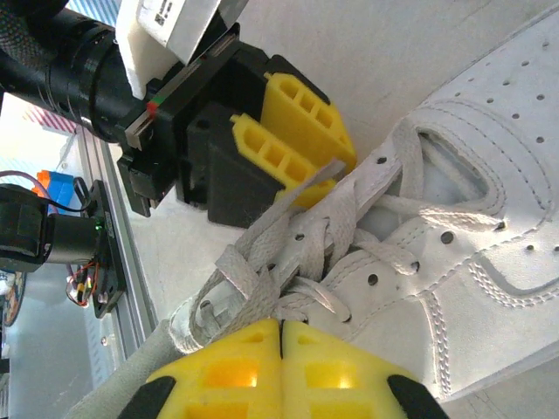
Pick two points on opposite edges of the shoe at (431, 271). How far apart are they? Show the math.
True size ~ 8.9 cm
Endpoints: (358, 167), (505, 376)
Apparent size = sqrt((505 - 358)**2 + (376 - 167)**2) = 256 px
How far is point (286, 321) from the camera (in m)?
0.089
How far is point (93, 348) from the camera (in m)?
0.428
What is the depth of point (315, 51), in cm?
24.9
